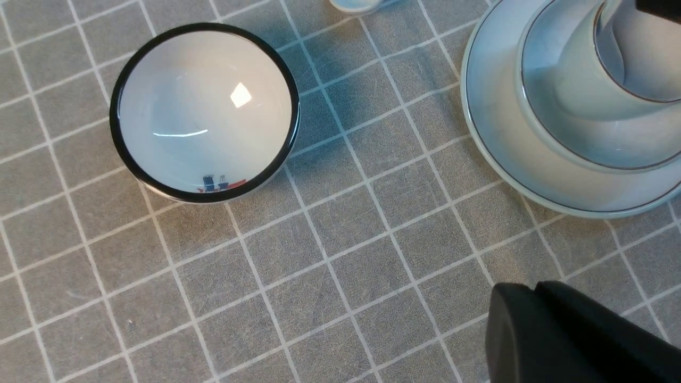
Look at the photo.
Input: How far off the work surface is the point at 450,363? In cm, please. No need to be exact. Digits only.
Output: 0
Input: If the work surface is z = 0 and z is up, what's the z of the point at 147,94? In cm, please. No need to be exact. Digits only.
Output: 4
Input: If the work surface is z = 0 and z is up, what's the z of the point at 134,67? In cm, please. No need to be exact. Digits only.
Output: 5
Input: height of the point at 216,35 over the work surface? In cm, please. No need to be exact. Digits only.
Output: 5
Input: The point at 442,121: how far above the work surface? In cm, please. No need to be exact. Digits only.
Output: 0
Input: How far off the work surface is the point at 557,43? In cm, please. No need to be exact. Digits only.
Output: 3
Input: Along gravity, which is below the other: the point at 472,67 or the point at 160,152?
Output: point at 472,67
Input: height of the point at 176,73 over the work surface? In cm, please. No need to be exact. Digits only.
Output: 4
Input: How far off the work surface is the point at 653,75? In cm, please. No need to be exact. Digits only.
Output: 7
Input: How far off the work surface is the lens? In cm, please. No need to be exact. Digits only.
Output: 33
